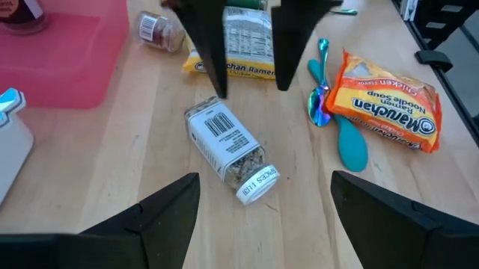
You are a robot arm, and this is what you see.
Operator: Which way, left or right, would the seasoning jar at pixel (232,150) travel in the picture if someone kicked it straight away from the bottle at pixel (22,14)?
Robot: right
Operator: Which side of the bottle at pixel (22,14), left or right from the camera's view, is nearer to the seasoning jar for a hand to reach in?
Robot: right
